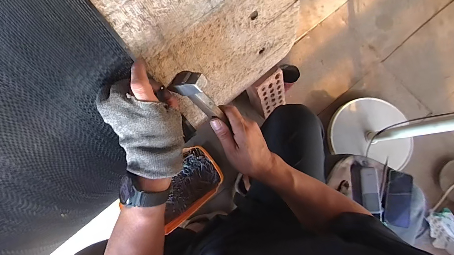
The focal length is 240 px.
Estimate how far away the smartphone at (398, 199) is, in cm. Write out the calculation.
Edge pixels: (402, 172), (396, 226)
True size parallel to the image plane ≈ 16.6 cm
Apparent size = √((402 - 396)² + (226 - 172)²) = 54 px
Distance = focal length × true size / apparent size = 240 × 16.6 / 54 = 73.8 cm
